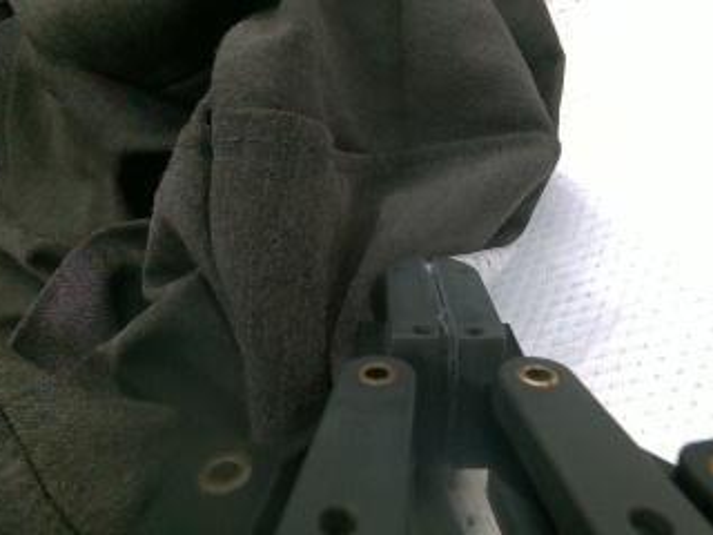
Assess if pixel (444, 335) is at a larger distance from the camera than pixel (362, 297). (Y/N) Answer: N
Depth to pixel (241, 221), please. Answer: 0.095 metres
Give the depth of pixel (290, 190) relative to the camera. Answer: 0.097 metres
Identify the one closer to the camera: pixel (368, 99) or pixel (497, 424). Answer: pixel (497, 424)
